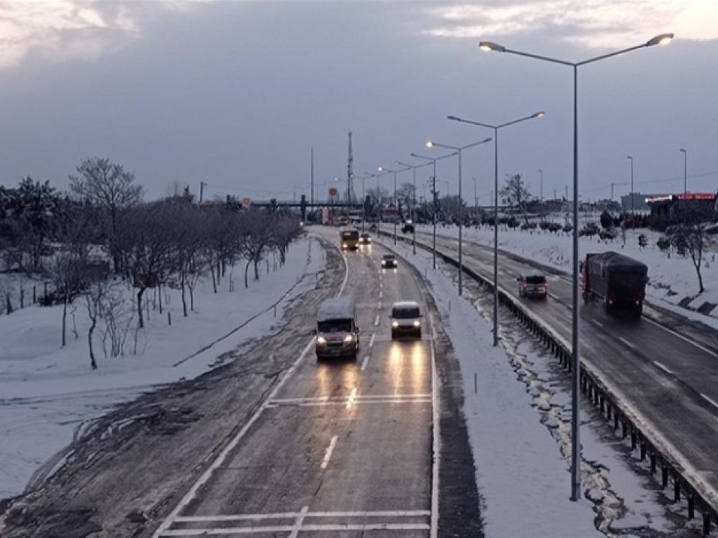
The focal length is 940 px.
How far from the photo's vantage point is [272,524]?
2051 cm

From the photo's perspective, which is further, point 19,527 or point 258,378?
point 258,378

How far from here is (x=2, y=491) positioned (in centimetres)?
2554

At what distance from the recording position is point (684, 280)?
211ft

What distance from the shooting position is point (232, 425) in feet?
101

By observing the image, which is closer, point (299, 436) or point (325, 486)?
point (325, 486)

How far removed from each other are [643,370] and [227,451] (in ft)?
59.7

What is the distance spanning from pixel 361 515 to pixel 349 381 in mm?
16830

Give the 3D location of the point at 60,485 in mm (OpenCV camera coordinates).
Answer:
(-8075, 5848, 25327)

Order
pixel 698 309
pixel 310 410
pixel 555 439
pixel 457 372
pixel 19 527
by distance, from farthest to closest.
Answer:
pixel 698 309, pixel 457 372, pixel 310 410, pixel 555 439, pixel 19 527

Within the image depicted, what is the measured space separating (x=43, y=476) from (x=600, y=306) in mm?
40493

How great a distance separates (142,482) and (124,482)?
54 centimetres

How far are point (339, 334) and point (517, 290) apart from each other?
98.6 feet

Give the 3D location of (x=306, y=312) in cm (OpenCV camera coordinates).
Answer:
(-346, 290, 6162)

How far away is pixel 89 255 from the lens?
7127 cm

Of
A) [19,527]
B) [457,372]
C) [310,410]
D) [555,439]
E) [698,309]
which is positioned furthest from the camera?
[698,309]

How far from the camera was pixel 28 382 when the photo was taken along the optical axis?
40.7m

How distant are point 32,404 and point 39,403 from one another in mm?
253

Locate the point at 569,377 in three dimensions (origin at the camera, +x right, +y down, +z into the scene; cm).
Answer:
(822, 424, 3661)

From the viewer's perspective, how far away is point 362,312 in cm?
6122

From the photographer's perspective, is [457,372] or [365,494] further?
[457,372]

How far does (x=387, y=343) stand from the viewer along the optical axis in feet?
157

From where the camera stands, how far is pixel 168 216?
7378 centimetres
